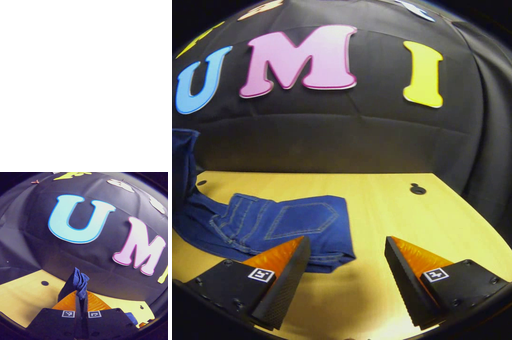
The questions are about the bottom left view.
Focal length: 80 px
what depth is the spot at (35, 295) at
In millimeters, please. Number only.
261
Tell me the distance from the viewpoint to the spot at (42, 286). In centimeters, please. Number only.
36.1
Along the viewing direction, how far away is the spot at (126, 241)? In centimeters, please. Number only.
33.8
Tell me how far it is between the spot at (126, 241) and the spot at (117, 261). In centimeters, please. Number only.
13.1
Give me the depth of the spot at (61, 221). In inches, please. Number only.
12.9
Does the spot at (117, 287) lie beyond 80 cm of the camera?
nope
